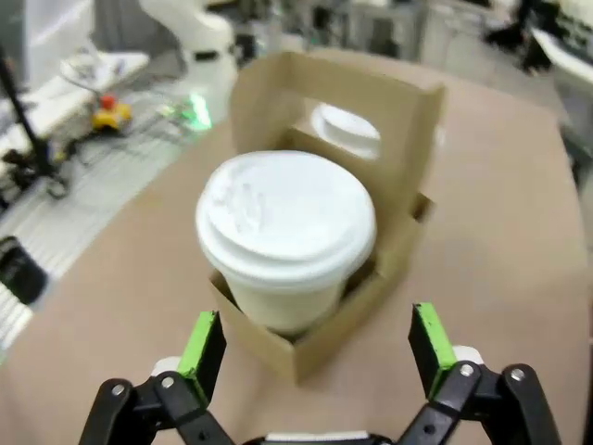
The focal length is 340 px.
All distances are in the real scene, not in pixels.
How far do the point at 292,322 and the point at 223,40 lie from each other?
648 millimetres

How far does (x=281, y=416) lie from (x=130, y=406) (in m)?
0.197

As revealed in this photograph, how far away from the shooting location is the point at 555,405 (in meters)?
0.227

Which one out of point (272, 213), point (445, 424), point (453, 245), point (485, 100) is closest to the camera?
point (445, 424)

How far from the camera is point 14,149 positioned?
58.0 centimetres

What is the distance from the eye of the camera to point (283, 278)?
14.0 centimetres

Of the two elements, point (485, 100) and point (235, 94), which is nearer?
point (235, 94)

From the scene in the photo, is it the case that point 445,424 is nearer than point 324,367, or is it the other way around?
point 445,424

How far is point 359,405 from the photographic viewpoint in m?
0.252

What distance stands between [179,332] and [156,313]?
0.110 ft

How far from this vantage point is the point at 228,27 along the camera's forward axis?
0.625 metres

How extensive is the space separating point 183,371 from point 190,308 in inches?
8.99

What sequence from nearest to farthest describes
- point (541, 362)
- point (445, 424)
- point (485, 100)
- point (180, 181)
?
point (445, 424) < point (541, 362) < point (180, 181) < point (485, 100)

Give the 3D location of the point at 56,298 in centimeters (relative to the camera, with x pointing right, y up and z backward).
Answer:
(-27.9, -8.0, -31.5)

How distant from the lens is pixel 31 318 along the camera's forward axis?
29.6cm

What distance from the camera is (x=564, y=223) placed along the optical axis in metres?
0.376

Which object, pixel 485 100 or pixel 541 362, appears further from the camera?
pixel 485 100

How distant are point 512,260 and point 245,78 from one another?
0.349m

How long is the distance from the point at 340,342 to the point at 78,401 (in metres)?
0.257

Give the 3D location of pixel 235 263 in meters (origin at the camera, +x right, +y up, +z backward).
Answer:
(-0.026, -0.015, -0.144)

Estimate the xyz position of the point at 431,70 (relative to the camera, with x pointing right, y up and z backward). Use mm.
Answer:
(312, 369, -683)

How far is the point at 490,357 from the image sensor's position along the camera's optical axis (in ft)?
0.885

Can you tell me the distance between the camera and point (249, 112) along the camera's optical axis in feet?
0.633
